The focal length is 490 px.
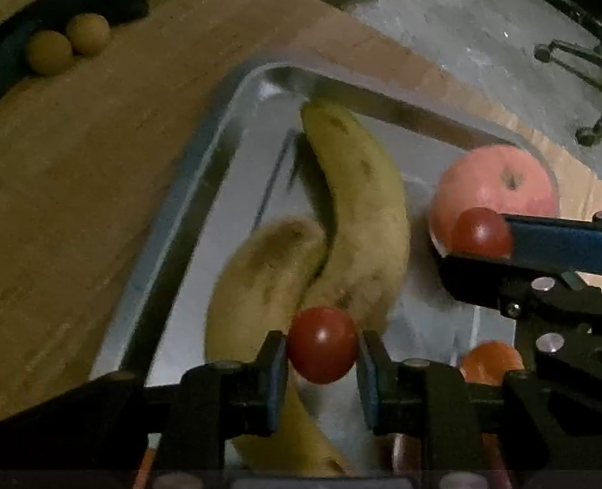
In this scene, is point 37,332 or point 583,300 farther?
point 37,332

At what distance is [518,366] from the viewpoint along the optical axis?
7.71 inches

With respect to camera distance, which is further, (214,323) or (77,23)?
(77,23)

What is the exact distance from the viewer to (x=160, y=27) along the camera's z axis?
0.286 m

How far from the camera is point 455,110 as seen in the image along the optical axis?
278 millimetres

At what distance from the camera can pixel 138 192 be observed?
0.766 feet

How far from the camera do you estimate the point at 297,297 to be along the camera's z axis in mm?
199

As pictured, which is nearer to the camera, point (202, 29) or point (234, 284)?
point (234, 284)

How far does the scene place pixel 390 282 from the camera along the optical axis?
0.202 meters

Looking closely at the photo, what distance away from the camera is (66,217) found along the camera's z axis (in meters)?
0.221

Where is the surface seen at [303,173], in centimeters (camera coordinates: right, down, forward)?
(0.1, -3.7, 25.3)

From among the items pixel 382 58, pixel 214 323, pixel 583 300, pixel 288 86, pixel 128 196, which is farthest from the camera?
pixel 382 58

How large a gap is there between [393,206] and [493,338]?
8.7 centimetres

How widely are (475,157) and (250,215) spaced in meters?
0.112

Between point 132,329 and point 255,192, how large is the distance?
3.64 inches

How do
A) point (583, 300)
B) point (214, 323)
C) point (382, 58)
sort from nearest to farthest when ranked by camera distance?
point (583, 300) → point (214, 323) → point (382, 58)

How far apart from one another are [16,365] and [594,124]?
175.8cm

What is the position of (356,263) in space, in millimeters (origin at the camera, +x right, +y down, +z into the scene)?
(23, 8, 205)

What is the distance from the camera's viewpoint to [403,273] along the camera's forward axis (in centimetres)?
20.7

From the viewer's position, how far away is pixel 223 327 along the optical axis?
0.184 metres

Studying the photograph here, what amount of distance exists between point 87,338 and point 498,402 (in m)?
0.171

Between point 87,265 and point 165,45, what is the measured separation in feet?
0.496

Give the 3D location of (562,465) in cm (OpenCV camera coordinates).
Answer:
(4.0, 3.4, 6.1)
